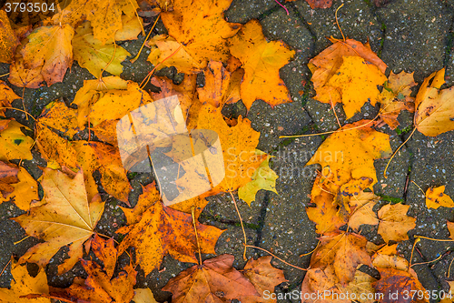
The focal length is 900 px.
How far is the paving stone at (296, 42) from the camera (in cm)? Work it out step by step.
Edge pixels: (263, 13), (296, 101)
Physical size ≈ 10.3 cm
Size in the image = √((296 - 263)² + (101 - 13)²) = 94 px
Depth = focal length × physical size / size in the image = 900 × 10.3 / 94 = 98.6 cm
